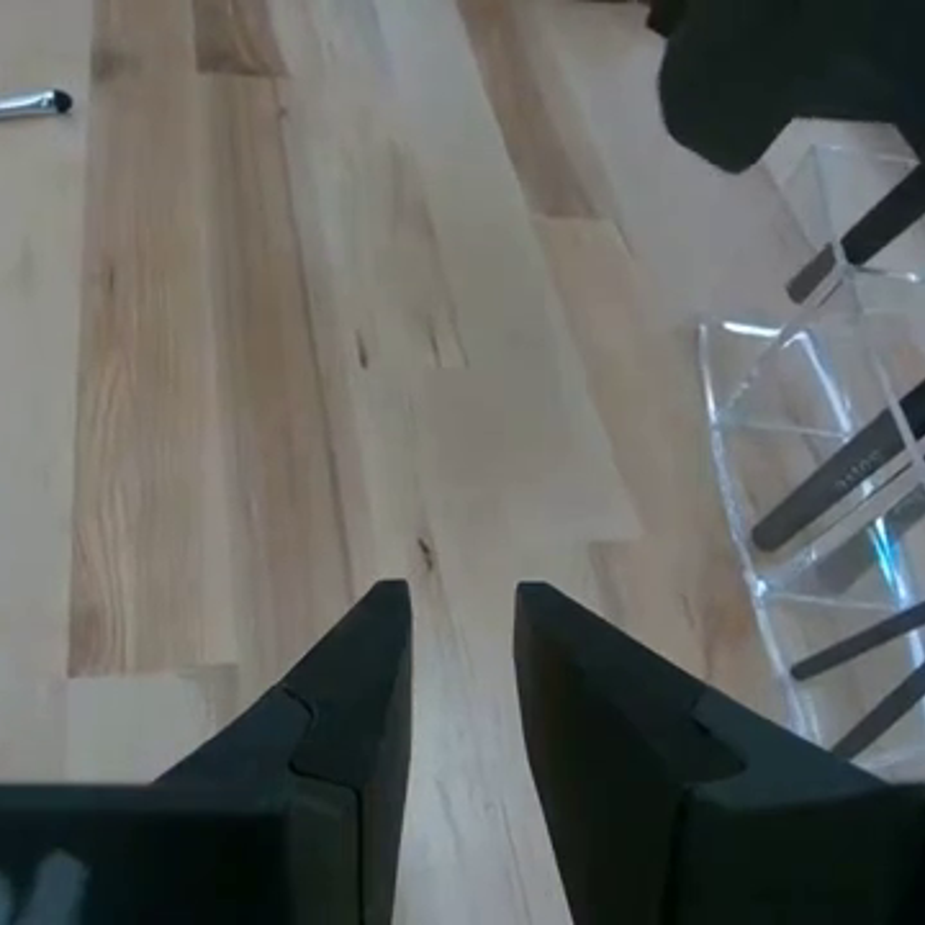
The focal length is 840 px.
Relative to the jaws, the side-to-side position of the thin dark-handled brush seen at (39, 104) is 5.7 inches left.
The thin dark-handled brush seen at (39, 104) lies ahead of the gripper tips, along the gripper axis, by 10.1 inches.
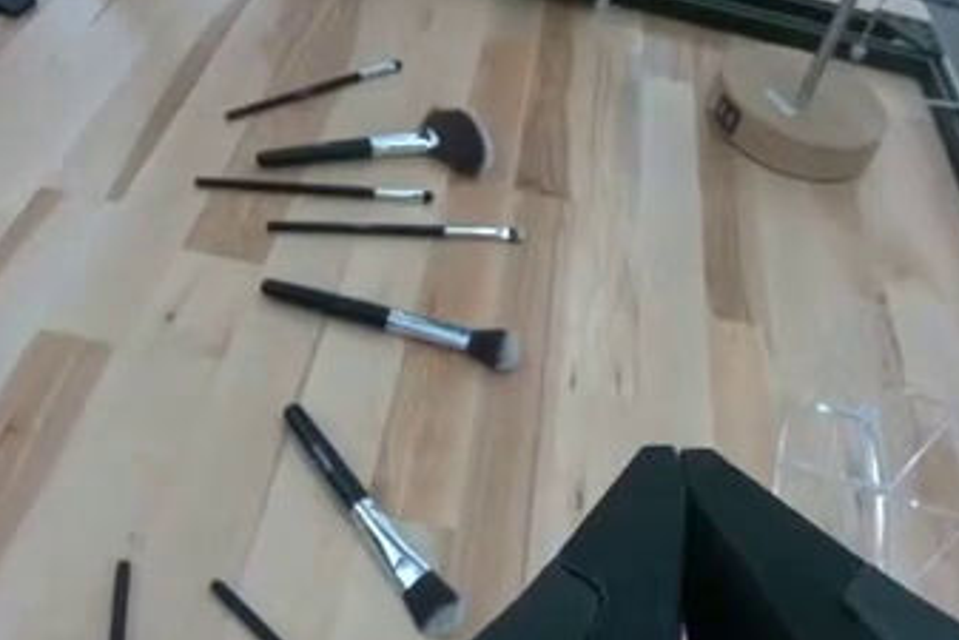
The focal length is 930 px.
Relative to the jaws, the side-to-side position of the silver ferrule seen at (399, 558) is 3.7 inches left.
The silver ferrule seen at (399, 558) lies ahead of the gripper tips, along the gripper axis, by 10.0 inches.
